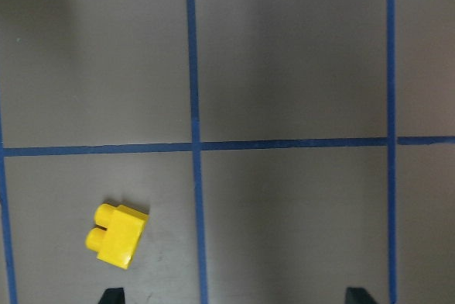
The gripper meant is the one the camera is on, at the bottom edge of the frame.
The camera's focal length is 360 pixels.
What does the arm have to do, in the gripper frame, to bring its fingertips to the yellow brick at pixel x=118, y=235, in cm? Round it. 12 centimetres left / 5 centimetres down / 25 centimetres forward
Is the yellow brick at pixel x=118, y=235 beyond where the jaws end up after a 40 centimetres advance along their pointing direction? no
